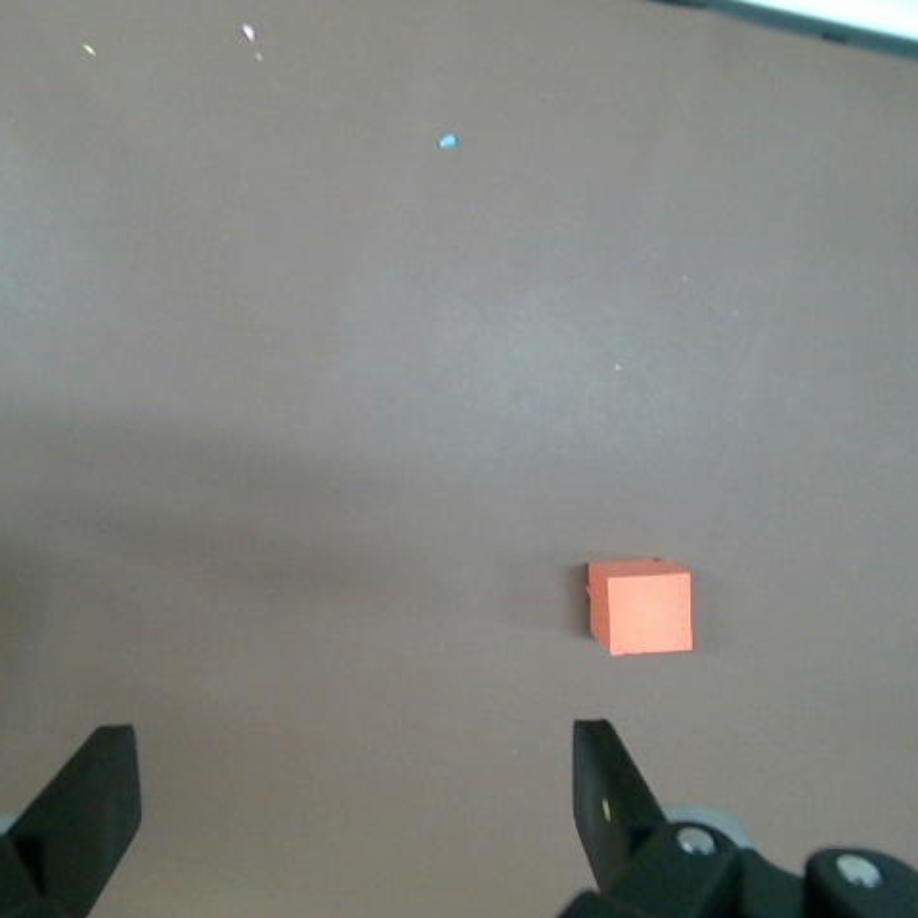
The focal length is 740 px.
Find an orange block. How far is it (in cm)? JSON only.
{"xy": [637, 597], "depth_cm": 53.8}
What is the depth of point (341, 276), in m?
0.582
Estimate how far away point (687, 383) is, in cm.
58.4
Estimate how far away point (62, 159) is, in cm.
57.7
